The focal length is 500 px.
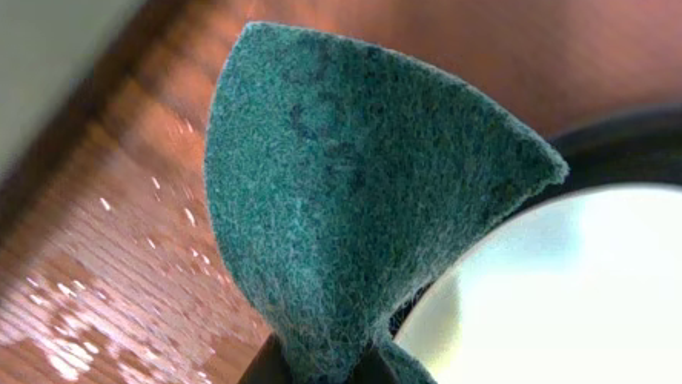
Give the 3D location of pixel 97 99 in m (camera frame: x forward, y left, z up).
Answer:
(0.157, 0.079, 0.030)

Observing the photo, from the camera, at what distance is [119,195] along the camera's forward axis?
0.156 m

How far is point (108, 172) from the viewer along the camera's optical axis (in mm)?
156

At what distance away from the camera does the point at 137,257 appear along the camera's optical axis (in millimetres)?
156

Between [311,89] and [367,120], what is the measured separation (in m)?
0.010

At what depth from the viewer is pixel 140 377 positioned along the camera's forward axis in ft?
0.504

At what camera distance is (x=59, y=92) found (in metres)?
0.154

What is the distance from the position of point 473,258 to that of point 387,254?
0.336 feet

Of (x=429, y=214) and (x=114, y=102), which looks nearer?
(x=429, y=214)

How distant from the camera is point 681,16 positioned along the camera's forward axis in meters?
0.195

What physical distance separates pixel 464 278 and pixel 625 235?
6.2 cm

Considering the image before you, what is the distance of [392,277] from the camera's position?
0.252ft

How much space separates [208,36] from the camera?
6.48 inches

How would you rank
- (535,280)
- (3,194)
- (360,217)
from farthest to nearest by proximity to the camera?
(535,280)
(3,194)
(360,217)

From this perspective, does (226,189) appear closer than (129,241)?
Yes

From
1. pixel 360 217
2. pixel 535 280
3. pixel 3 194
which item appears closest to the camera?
pixel 360 217

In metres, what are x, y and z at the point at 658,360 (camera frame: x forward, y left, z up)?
(0.180, -0.111, -0.059)

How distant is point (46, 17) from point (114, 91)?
0.032 m

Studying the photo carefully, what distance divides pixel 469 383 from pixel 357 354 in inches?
4.05

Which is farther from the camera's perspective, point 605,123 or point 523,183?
point 605,123

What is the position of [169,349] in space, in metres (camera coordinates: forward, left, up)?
(0.156, 0.054, -0.050)

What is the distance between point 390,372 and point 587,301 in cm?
12.7

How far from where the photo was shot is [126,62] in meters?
0.159
